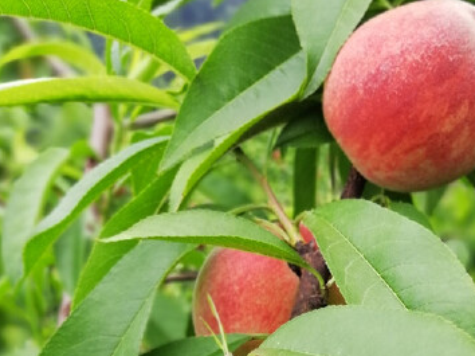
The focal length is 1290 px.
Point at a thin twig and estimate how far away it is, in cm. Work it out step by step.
Location: (269, 194)
Endpoints: (238, 147), (298, 239)
Size in the image = √((298 - 238)² + (239 - 147)²) = 110 px
True size ≈ 3.7 cm
Depth = focal length · true size / size in the image = 1290 · 3.7 / 110 = 43.4 cm
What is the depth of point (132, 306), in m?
0.414
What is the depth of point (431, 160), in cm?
40.9
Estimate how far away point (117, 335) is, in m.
0.409
